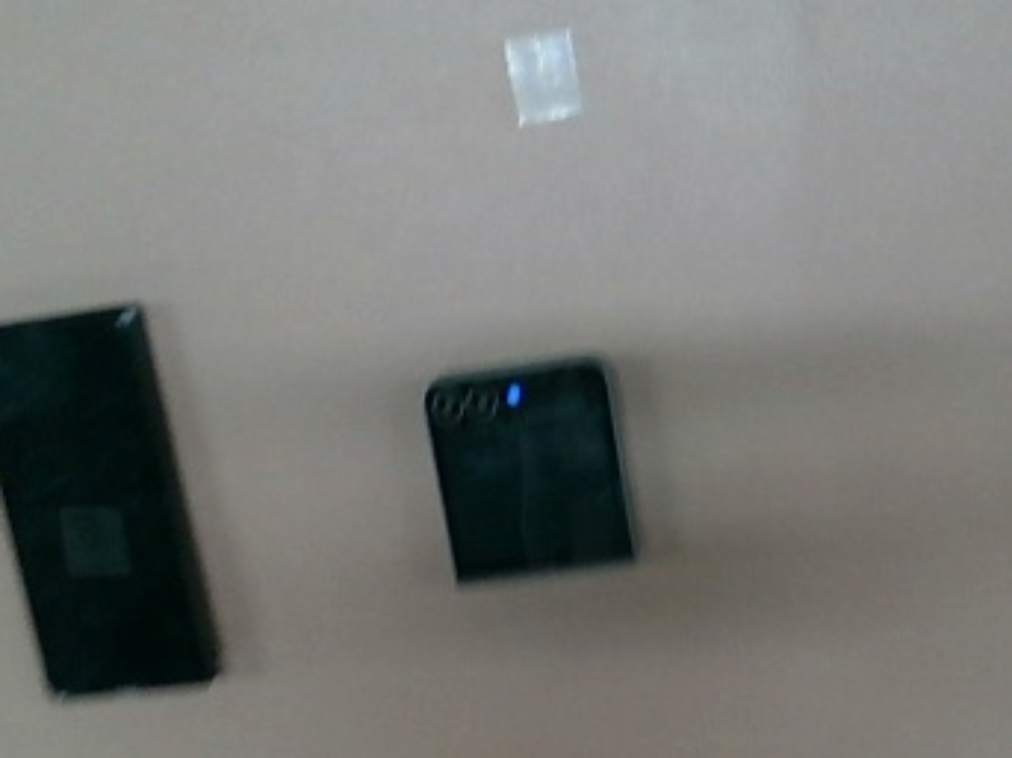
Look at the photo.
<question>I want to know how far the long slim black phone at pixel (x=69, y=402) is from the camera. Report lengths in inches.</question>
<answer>17</answer>
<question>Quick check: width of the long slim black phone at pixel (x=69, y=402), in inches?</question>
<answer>3</answer>
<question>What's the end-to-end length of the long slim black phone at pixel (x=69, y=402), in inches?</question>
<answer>6</answer>
